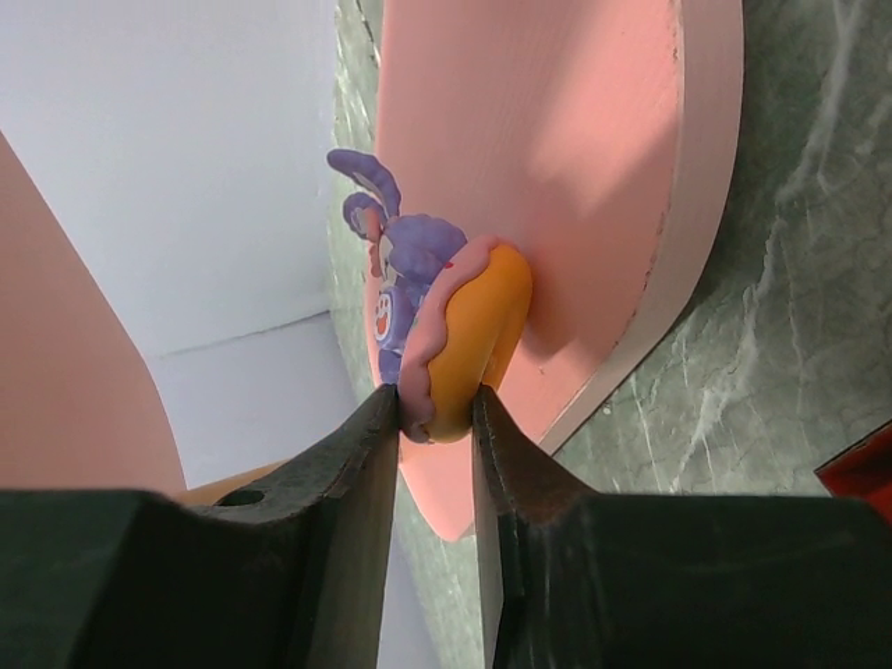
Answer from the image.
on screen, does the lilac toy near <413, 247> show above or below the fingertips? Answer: above
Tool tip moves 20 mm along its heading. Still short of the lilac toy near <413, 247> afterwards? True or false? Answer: true
